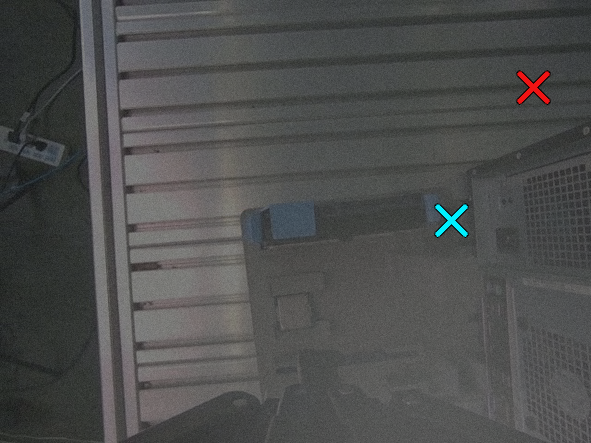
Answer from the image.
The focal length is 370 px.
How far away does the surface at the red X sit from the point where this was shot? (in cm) 39.2
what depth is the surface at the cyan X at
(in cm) 34.7
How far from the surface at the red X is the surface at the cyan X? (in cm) 18.8
